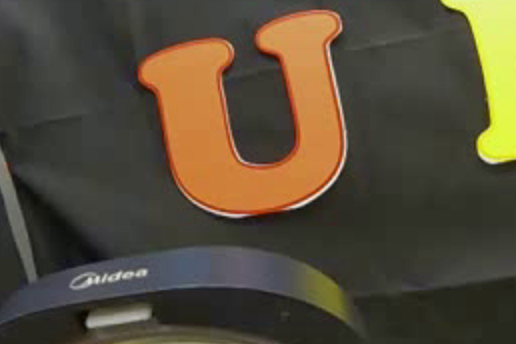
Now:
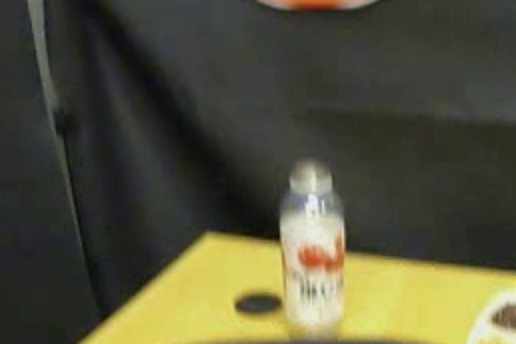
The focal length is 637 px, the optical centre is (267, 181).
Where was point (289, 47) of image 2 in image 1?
[248, 249]
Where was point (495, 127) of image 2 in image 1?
[445, 290]
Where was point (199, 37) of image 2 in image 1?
[169, 249]
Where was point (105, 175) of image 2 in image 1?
out of view
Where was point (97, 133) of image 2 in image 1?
out of view
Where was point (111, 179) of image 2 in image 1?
out of view
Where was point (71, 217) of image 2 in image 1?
out of view
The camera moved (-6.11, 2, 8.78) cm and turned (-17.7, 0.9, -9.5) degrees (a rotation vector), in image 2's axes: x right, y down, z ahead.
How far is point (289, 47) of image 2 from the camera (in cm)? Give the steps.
Match in image 1: (248, 249)
Lens distortion: too large to triangulate
Depth ≈ 79.1 cm
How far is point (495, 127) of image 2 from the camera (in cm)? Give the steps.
Match in image 1: (445, 290)
Lens distortion: too large to triangulate
Depth ≈ 71.2 cm
